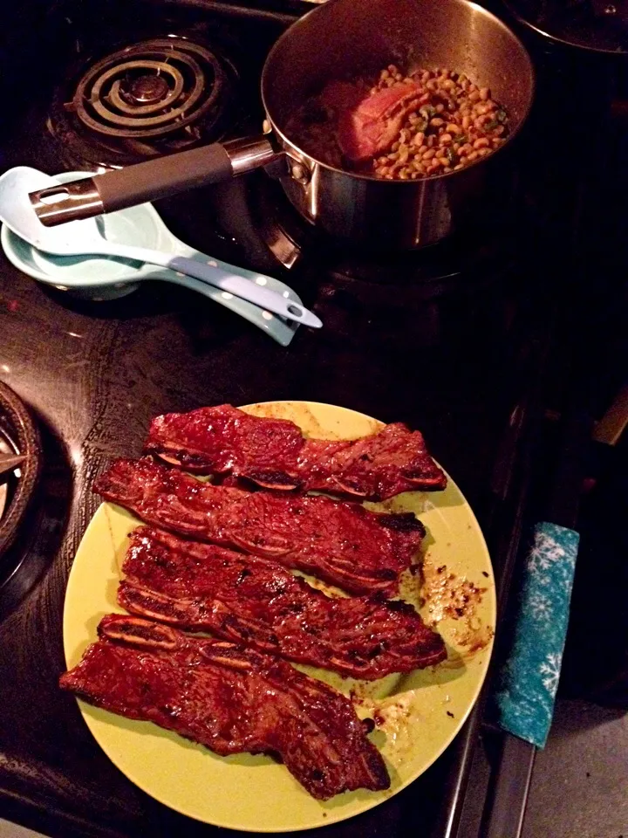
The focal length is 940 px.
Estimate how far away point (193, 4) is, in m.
0.882
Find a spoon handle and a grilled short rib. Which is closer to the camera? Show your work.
Spoon handle: pixel (221, 282), depth ≈ 69.6 cm
Grilled short rib: pixel (272, 525), depth ≈ 61.6 cm
Compare the depths: 61.6 < 69.6
Closer to the camera: grilled short rib
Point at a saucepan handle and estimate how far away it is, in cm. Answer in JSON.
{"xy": [150, 180], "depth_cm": 63.4}
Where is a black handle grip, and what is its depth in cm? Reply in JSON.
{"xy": [163, 177], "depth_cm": 63.7}
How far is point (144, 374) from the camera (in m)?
0.701
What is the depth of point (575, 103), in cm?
76.8
